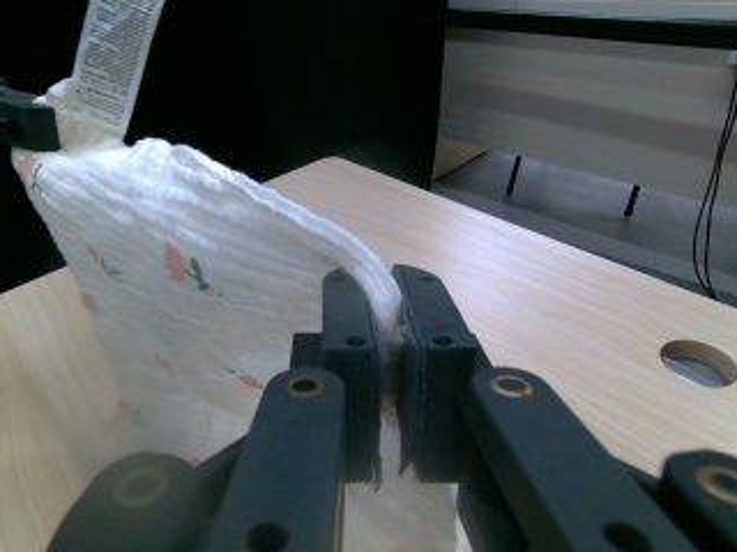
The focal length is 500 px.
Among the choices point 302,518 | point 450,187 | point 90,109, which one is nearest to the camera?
point 302,518

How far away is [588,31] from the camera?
108.3 cm

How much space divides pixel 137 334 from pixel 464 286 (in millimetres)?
343

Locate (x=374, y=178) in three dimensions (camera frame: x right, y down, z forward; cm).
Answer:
(0.7, -13.7, 70.1)

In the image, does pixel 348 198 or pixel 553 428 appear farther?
pixel 348 198

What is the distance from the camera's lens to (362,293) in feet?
0.318

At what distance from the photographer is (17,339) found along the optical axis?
469mm

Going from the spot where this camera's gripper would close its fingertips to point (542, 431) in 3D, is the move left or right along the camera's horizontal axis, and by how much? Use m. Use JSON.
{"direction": "right", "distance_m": 0.020}

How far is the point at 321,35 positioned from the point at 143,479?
3.833ft

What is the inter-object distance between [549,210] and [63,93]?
1883 mm

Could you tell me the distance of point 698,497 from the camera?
5.4 centimetres

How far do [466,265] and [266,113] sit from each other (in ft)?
2.491

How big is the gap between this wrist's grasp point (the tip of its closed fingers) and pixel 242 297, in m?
0.064

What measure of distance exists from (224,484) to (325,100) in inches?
46.87

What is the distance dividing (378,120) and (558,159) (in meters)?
0.671

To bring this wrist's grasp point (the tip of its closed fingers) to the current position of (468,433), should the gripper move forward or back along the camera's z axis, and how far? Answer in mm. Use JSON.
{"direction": "back", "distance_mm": 35}

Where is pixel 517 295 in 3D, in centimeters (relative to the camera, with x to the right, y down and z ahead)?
(13.6, 1.8, 47.2)

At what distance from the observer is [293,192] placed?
0.686m

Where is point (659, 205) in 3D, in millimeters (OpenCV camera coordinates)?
(1050, -255, 1883)

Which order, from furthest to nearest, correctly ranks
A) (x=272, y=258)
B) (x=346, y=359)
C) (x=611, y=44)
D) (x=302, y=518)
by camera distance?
(x=611, y=44), (x=272, y=258), (x=346, y=359), (x=302, y=518)

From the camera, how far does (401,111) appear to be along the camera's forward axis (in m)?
1.357

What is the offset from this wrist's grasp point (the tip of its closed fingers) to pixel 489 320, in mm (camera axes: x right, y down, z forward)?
(104, 31, 334)

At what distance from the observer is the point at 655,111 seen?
138.8 centimetres

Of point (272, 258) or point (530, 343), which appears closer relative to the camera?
point (272, 258)

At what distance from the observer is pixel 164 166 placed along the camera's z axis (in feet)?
0.554

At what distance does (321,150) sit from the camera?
1223 millimetres
